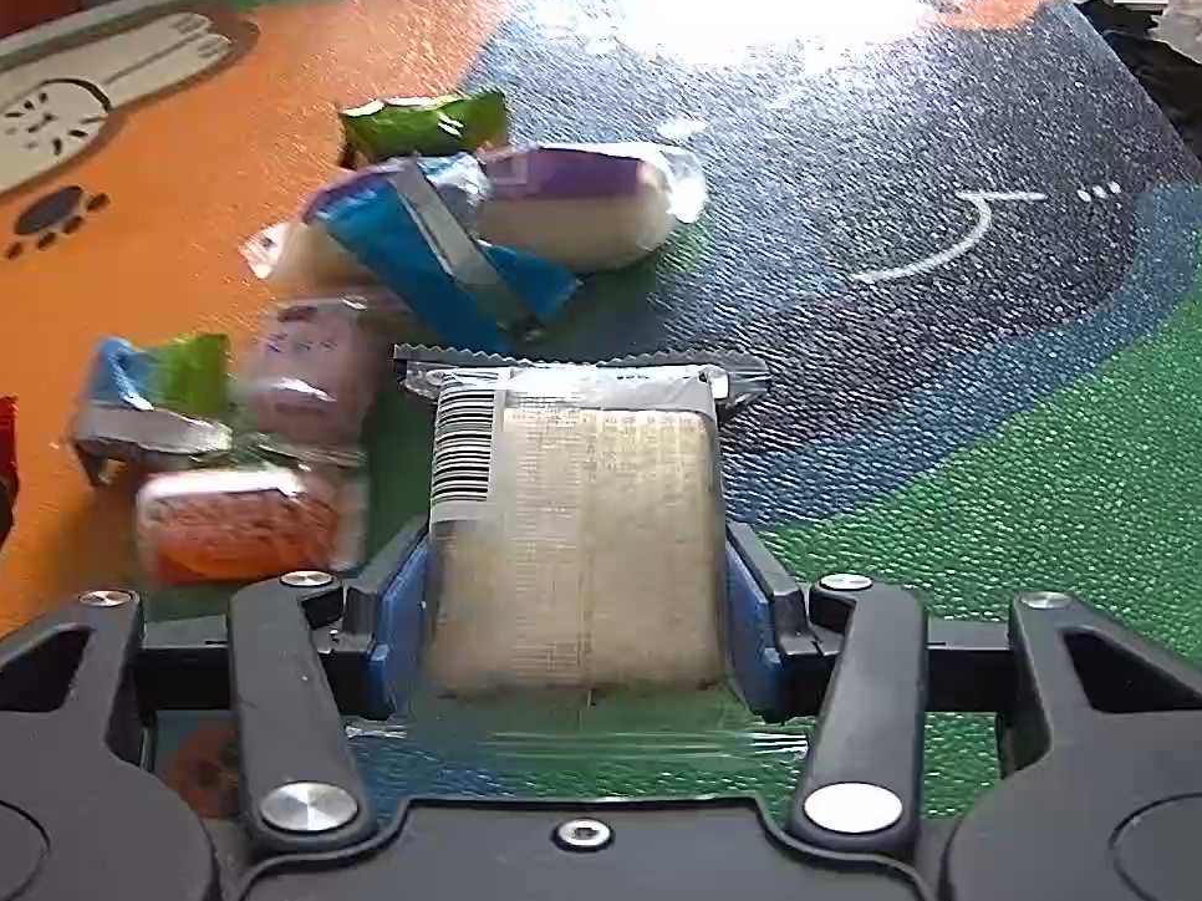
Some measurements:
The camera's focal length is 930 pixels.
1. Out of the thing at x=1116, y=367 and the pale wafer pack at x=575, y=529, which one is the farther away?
The farther one is the thing at x=1116, y=367.
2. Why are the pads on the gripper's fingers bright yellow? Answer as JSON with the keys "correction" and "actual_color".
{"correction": "the pads on the gripper's fingers are not yellow", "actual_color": "blue"}
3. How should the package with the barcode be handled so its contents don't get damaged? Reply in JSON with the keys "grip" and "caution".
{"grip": "hold it gently by its two sides", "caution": "avoid squeezing hard, since the food inside the thin wrapper could be crushed or crumble"}
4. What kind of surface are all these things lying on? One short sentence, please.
They are on a colourful, textured surface printed with cartoon animal pictures and paw prints.
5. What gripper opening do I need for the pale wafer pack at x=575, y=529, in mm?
Approximately 41 millimeters.
